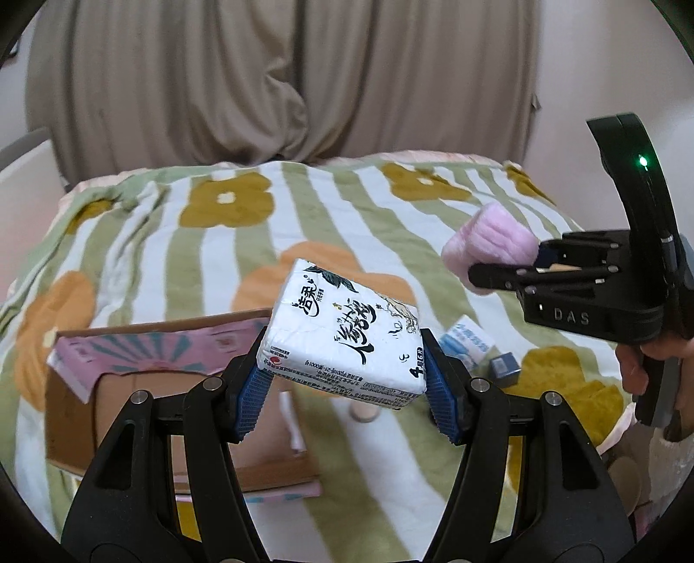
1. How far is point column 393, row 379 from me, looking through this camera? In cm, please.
8.9 centimetres.
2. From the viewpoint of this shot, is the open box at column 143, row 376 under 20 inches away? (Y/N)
Y
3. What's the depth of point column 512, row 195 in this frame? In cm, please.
The camera is 88.4 centimetres from point column 512, row 195.
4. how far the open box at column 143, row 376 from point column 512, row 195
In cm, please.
Looks like 120.9 centimetres.
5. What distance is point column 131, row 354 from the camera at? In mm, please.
About 248 millimetres from the camera.
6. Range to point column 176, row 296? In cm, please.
I'd say 41.0 centimetres.
